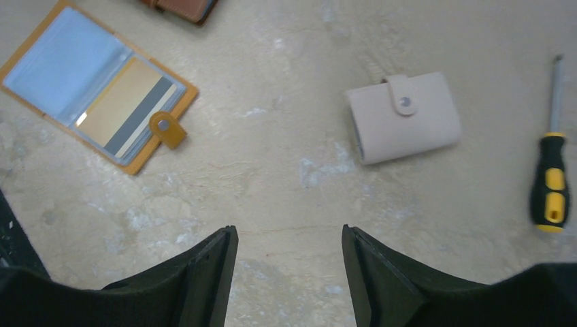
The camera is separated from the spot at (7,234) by 261 millimetres.
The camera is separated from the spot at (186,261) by 93 millimetres.
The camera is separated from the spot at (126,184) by 274 millimetres.
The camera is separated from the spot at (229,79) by 296 millimetres.
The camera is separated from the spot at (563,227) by 282 millimetres.
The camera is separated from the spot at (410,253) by 291 millimetres.
